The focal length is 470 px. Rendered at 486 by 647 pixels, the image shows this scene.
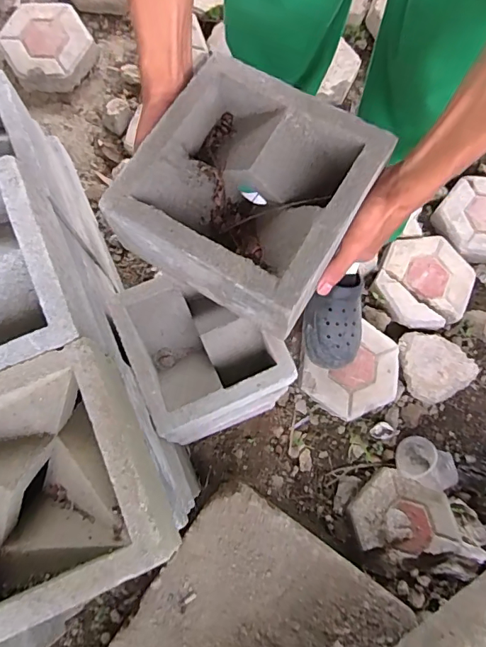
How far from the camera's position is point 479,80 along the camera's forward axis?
35.5 centimetres

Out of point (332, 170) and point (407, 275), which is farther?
point (407, 275)

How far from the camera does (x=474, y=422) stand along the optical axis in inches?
38.79

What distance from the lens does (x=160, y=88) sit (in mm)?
447

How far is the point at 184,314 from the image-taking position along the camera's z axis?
657 millimetres

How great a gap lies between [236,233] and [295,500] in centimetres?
66.5

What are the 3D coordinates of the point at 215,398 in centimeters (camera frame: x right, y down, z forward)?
(-3.6, 9.5, 59.3)

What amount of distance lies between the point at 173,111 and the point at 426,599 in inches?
36.51

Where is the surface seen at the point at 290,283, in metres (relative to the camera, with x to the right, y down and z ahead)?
(0.039, -0.033, 0.389)

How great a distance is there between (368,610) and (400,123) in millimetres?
767

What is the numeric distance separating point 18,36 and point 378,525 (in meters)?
1.319

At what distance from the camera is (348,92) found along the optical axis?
45.17 inches

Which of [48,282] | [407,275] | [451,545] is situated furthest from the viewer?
[407,275]

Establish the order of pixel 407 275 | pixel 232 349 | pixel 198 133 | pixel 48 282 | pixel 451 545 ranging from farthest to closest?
pixel 407 275 > pixel 451 545 > pixel 232 349 > pixel 198 133 > pixel 48 282

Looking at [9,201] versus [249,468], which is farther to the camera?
[249,468]

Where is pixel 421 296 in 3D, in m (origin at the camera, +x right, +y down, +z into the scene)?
(0.386, -0.057, 1.009)

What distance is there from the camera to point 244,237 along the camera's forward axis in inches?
17.78

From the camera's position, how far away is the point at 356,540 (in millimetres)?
908

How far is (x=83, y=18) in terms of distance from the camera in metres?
1.120

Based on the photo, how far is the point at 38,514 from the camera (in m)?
0.416

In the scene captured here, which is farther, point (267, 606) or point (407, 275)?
point (407, 275)

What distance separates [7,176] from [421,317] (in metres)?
0.823

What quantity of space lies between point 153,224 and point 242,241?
0.293ft
